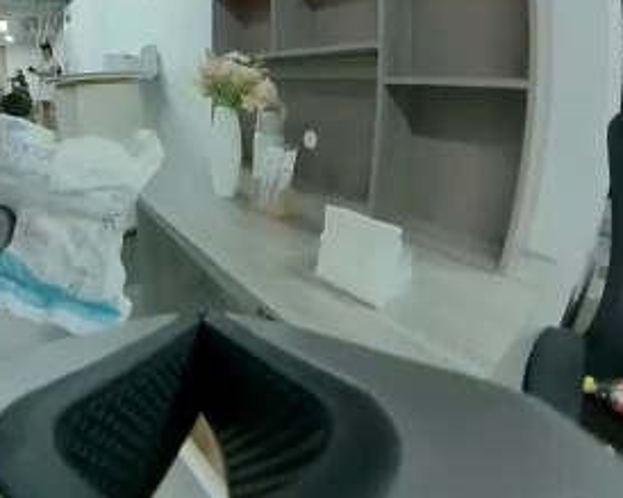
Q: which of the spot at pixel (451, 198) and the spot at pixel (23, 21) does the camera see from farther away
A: the spot at pixel (23, 21)
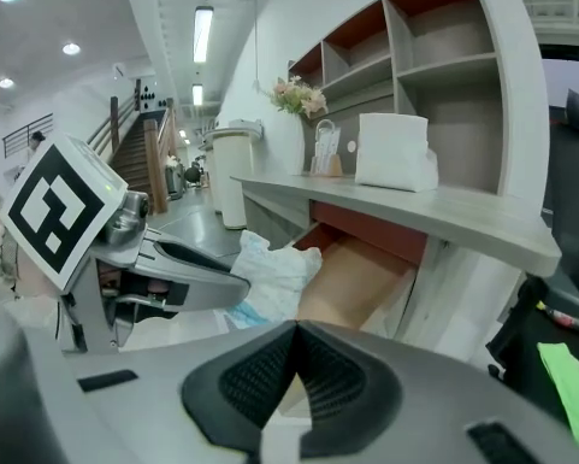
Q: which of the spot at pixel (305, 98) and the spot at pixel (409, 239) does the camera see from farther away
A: the spot at pixel (305, 98)
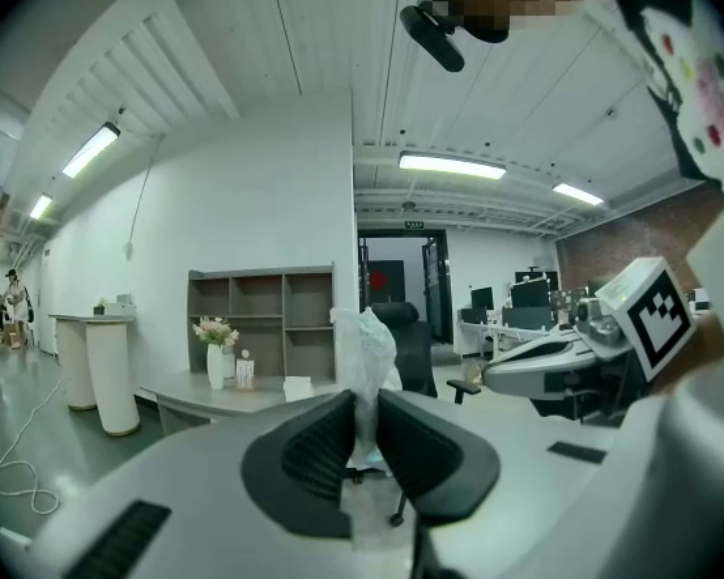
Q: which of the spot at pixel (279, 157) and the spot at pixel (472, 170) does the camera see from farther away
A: the spot at pixel (472, 170)
